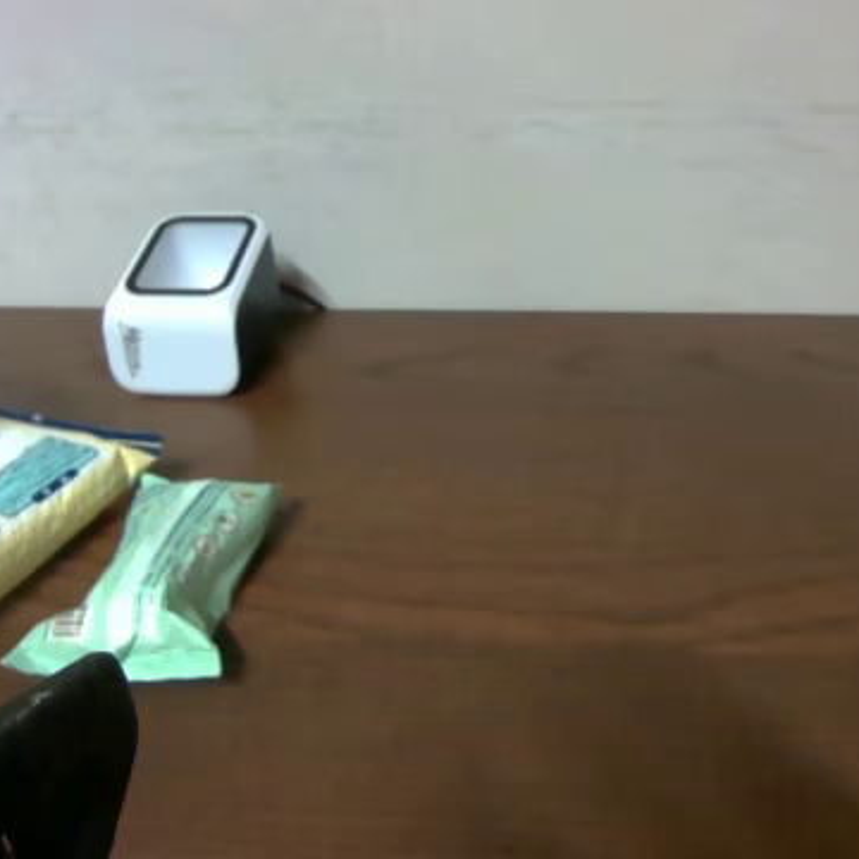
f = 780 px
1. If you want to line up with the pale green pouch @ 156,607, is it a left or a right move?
left
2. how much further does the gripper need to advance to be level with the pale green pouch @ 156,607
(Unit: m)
0.158
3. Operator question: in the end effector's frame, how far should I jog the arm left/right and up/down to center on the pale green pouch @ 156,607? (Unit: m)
left by 0.130, down by 0.108
